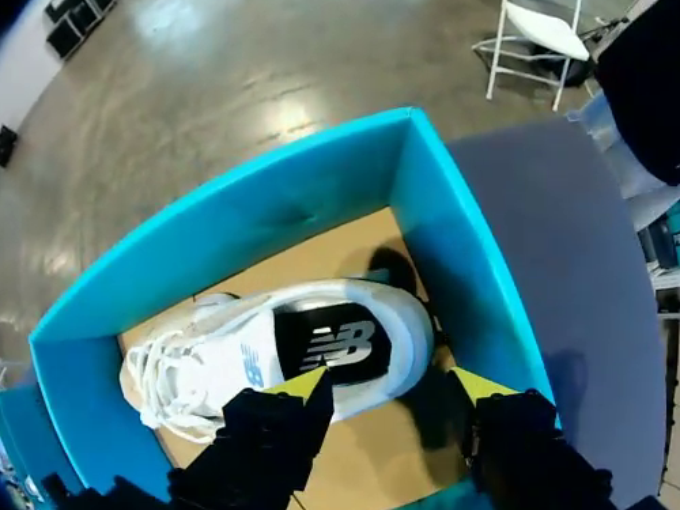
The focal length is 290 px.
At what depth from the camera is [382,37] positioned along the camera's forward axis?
4.071 feet

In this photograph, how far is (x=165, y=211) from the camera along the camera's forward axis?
0.128 metres

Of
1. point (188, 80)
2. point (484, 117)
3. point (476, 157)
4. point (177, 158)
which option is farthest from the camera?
point (188, 80)

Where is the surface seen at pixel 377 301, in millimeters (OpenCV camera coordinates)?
(18, 23, 137)

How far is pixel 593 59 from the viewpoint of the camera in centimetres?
106.6

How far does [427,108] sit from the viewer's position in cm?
113.5

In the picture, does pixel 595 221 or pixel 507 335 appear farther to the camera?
pixel 595 221

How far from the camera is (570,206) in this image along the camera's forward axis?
0.247 metres

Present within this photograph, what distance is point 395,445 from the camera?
22.0 centimetres

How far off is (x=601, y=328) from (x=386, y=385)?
286mm

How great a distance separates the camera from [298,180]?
0.493ft

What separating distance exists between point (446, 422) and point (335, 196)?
0.720ft

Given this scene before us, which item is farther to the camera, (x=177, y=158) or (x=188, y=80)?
(x=188, y=80)

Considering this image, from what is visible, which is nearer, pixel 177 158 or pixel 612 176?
pixel 612 176

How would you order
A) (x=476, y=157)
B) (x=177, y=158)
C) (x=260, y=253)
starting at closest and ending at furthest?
1. (x=260, y=253)
2. (x=476, y=157)
3. (x=177, y=158)

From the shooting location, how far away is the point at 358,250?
0.831 ft

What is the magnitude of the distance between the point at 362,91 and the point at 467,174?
1132mm

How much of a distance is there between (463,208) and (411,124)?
50mm

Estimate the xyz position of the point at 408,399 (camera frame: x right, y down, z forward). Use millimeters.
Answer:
(57, 129, 228)

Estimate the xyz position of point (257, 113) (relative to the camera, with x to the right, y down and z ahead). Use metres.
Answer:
(-0.413, -0.661, 1.205)

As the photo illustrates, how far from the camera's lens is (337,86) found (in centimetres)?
119.2

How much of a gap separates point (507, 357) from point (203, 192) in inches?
6.83

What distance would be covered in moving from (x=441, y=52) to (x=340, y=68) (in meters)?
0.557
